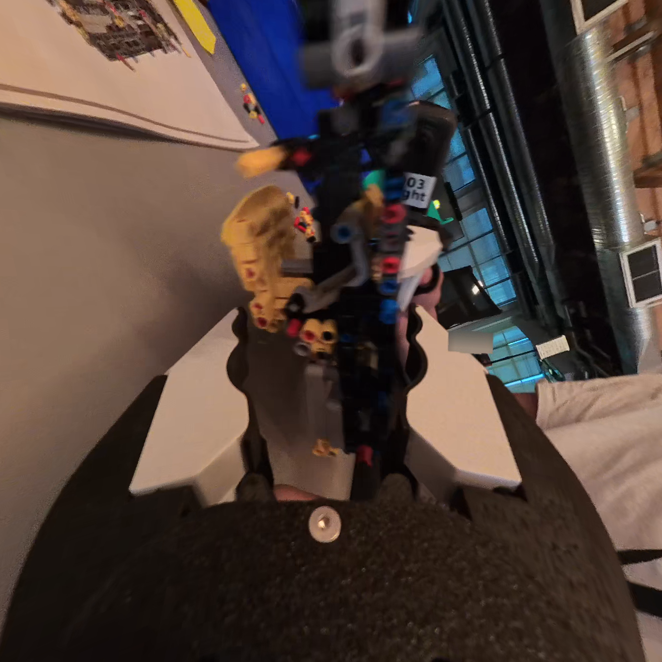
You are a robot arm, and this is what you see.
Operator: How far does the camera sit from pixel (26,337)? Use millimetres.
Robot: 90
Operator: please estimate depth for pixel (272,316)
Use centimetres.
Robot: 12.4
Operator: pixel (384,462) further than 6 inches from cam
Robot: Yes.
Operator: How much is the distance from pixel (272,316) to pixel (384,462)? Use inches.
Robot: 6.8
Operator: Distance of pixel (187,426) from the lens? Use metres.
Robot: 0.072
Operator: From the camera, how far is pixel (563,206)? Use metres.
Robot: 4.112
